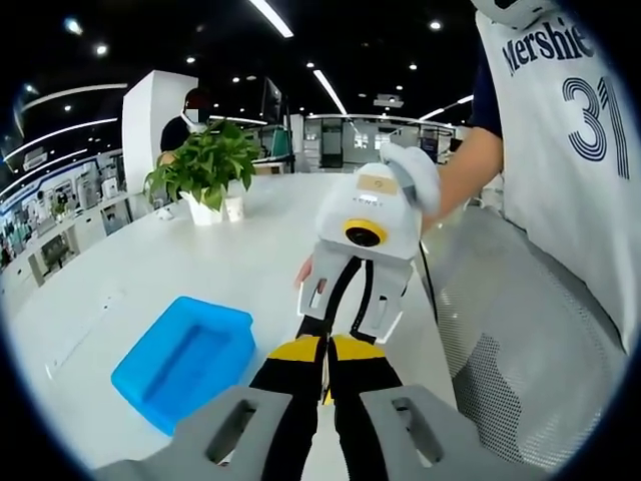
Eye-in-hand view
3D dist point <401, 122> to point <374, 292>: 5961 mm.
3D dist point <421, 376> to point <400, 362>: 32 mm.
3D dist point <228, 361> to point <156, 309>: 216 mm.
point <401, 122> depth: 4737 mm.
